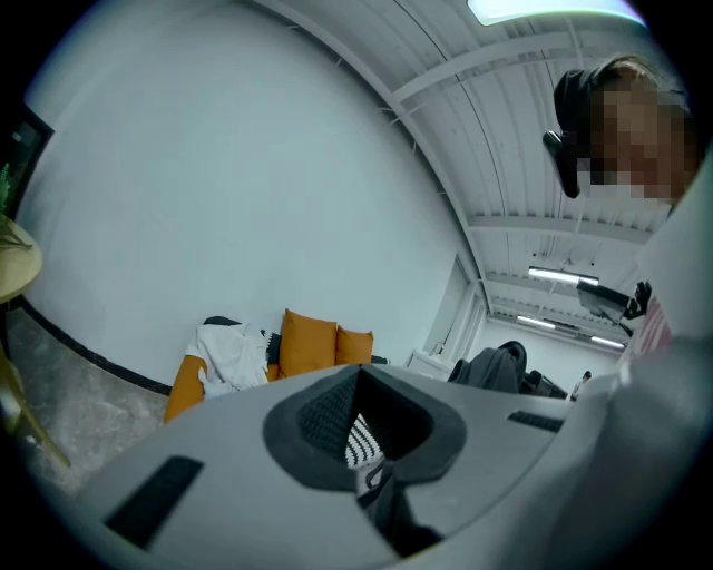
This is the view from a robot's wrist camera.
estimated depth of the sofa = 0.80 m
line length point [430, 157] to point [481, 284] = 3.34 m
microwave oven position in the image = Not found
